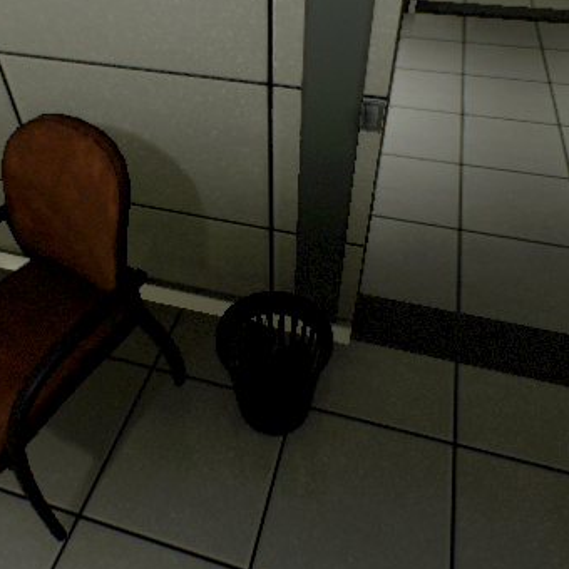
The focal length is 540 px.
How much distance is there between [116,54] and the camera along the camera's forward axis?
4.36 ft

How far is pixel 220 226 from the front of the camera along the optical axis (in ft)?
5.61

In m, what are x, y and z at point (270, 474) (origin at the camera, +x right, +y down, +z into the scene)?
(-0.05, 0.55, 1.65)

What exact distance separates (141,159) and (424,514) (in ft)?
4.27

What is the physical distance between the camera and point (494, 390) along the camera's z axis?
185 centimetres

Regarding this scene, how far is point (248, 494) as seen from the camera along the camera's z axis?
161 cm

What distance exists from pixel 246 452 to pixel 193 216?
75cm

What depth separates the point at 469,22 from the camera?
12.8 feet

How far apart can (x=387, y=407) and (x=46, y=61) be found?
147 centimetres

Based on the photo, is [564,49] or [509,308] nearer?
[509,308]

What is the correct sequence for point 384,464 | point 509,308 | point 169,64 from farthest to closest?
point 509,308
point 384,464
point 169,64

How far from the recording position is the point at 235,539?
153 centimetres

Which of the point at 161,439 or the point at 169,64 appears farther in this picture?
the point at 161,439

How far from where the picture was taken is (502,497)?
5.34ft

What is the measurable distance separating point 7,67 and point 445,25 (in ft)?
11.1

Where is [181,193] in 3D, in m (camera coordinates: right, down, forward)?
(-0.33, -0.29, 1.64)

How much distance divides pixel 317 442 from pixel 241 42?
46.5 inches

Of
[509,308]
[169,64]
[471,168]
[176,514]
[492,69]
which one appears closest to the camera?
[169,64]

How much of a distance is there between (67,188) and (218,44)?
20.8 inches

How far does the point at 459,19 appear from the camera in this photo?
3.94 metres

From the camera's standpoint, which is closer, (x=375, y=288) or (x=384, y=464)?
(x=384, y=464)

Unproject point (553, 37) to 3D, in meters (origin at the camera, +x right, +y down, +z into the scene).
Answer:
(1.86, -1.74, 3.71)

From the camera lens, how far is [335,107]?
128 centimetres
